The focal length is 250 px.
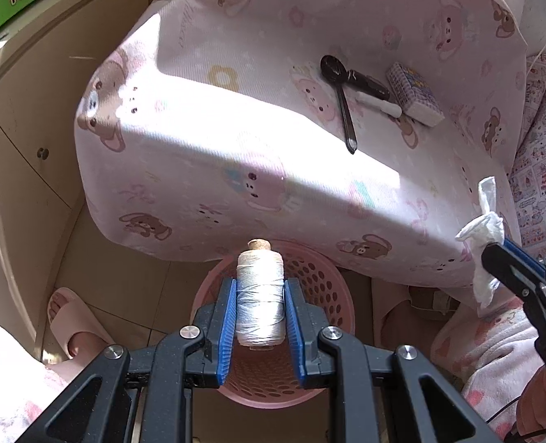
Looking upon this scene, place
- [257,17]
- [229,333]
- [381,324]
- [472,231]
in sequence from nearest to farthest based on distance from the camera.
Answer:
[229,333], [472,231], [257,17], [381,324]

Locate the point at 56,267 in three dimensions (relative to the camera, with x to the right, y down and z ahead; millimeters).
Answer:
(-474, 103, 397)

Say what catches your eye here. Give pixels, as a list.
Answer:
- thread spool (260, 299)

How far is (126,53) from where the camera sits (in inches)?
5.08

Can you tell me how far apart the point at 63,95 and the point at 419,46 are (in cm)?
52.3

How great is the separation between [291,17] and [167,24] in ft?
0.455

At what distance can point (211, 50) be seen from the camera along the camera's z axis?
0.175 m

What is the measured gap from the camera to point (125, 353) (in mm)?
63

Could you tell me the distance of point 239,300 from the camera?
0.112 metres

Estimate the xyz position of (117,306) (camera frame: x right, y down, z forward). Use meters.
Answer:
(-0.331, 0.184, 0.444)

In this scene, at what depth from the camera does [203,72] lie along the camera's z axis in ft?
0.546

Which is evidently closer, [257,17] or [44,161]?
[257,17]

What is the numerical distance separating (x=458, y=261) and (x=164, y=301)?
52.0cm

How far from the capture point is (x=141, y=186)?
198 mm

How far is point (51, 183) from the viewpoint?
319 mm

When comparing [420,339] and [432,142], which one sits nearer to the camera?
[432,142]

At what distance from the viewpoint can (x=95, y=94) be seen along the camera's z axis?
12.7 cm

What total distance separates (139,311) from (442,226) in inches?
21.42
